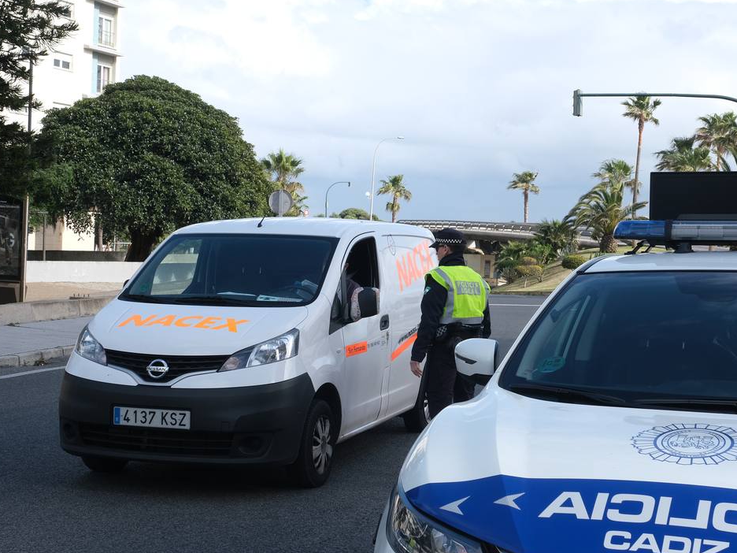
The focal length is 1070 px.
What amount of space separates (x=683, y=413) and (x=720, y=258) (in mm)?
1319

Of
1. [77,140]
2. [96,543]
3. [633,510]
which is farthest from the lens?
[77,140]

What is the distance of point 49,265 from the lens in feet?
128

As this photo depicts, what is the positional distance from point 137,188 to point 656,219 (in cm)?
3661

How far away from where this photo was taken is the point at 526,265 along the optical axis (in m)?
60.0

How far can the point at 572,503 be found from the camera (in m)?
2.70

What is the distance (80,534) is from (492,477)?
3527 millimetres

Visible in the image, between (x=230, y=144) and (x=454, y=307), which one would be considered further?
(x=230, y=144)

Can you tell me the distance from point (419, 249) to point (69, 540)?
4.62 m

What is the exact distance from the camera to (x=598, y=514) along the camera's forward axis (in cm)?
263

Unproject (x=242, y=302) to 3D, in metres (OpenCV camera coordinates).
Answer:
(-0.84, 0.17, 7.16)

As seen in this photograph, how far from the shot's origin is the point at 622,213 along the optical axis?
57.1 metres

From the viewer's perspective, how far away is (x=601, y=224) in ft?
189

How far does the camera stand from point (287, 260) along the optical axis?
763cm

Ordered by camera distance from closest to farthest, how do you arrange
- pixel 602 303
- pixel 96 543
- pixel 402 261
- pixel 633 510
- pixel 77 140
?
pixel 633 510 → pixel 602 303 → pixel 96 543 → pixel 402 261 → pixel 77 140

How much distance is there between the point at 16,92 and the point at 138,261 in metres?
25.3

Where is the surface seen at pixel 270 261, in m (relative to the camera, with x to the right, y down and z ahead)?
(-0.70, -0.11, 7.66)

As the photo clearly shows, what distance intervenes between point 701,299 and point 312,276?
3706 millimetres

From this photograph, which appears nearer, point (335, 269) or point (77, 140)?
point (335, 269)

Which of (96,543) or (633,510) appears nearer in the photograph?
(633,510)

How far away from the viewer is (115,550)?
5.48 m

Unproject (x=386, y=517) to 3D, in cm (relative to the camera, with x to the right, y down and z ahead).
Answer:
(5, 71, 312)

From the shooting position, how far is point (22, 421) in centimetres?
944
